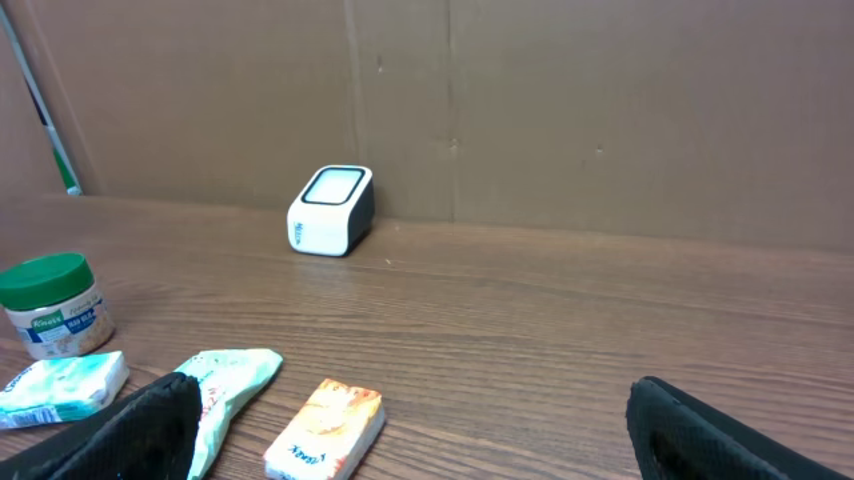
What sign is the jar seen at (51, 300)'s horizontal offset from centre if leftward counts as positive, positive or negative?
Positive.

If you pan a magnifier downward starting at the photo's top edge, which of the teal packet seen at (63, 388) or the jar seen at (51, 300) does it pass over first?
The jar.

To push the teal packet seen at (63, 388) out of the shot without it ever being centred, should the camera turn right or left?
Right.

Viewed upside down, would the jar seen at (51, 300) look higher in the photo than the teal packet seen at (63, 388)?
No.

